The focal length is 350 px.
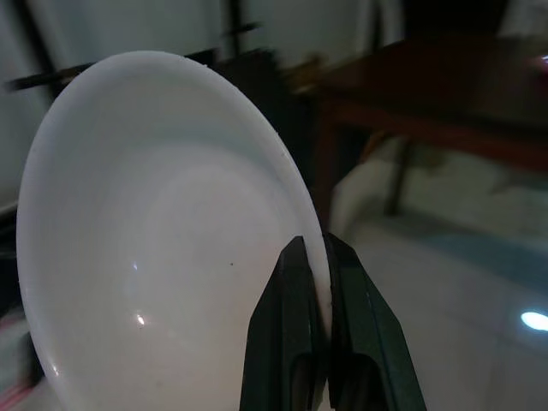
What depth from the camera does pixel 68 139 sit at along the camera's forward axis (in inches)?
5.00

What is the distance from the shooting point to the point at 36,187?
0.432 ft

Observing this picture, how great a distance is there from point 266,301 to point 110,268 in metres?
0.100

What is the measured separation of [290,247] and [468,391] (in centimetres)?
95.8

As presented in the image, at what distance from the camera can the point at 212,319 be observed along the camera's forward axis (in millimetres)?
134

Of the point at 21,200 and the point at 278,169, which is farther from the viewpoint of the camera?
the point at 21,200

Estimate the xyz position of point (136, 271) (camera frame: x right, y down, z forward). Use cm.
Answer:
(-5.9, 3.1, 14.8)

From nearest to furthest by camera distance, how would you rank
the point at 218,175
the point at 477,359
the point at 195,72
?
1. the point at 195,72
2. the point at 218,175
3. the point at 477,359

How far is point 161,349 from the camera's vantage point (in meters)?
0.138

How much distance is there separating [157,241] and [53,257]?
0.042 m

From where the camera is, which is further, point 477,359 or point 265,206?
point 477,359

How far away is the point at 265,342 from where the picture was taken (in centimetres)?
6.8

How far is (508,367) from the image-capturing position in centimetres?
84.6

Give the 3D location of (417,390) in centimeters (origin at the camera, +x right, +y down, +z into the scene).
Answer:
(2.6, 3.5, 6.2)

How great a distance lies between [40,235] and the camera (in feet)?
0.450

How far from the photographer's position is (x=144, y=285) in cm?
14.7

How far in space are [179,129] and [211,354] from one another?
0.280ft

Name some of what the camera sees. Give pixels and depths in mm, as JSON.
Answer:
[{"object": "bowl", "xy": [153, 230], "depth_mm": 145}]
